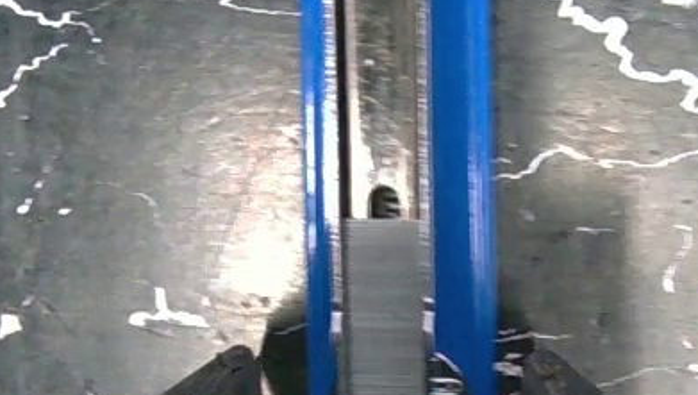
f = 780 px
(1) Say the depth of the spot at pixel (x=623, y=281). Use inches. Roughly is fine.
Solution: Depth: 6 inches.
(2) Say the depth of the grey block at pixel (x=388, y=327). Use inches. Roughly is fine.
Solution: Depth: 5 inches.
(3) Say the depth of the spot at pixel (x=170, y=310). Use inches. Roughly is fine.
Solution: Depth: 6 inches.
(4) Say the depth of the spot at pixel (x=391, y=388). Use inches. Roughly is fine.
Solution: Depth: 5 inches.
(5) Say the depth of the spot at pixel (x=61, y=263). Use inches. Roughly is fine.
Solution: Depth: 6 inches.
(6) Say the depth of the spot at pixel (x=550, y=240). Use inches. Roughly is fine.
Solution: Depth: 6 inches.
